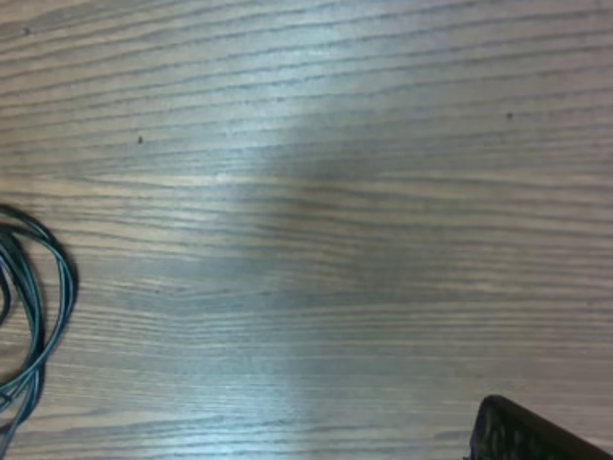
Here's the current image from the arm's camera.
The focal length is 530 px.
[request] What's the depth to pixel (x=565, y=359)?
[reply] 34.6 cm
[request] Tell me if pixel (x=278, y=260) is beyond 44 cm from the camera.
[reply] Nope
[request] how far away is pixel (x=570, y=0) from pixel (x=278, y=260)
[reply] 21.4 cm
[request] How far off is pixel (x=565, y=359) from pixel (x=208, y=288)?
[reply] 22.2 cm
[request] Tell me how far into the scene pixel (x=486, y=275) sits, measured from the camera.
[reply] 33.5 cm
